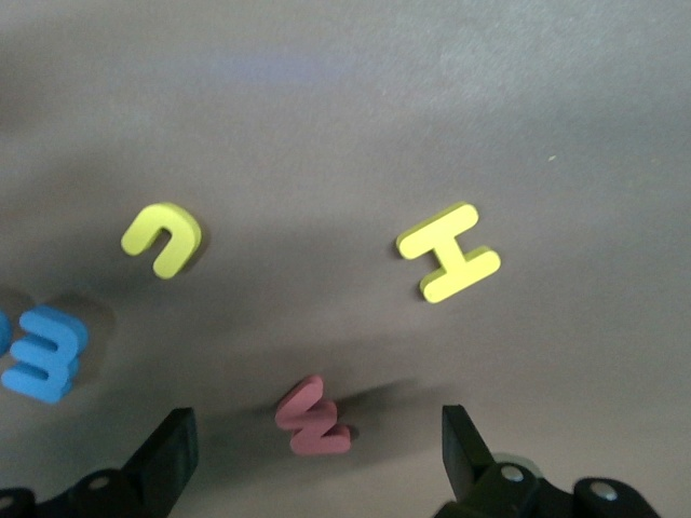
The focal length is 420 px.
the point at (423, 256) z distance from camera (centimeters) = 16.7
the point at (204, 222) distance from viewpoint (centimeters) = 16.2
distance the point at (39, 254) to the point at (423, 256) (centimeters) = 15.3
